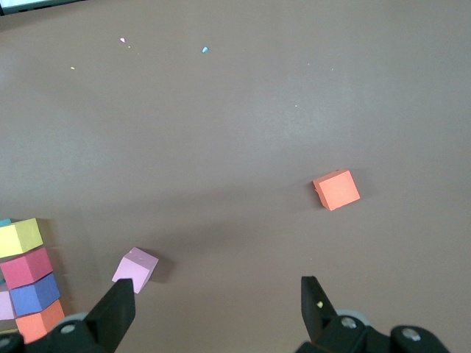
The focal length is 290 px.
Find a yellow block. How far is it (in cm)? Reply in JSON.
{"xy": [20, 237], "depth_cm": 59.3}
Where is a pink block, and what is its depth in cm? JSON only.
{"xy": [136, 266], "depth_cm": 57.8}
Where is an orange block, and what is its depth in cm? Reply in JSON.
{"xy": [335, 187], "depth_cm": 53.9}
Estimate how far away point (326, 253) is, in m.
0.613
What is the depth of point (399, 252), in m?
0.602
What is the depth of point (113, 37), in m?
0.596
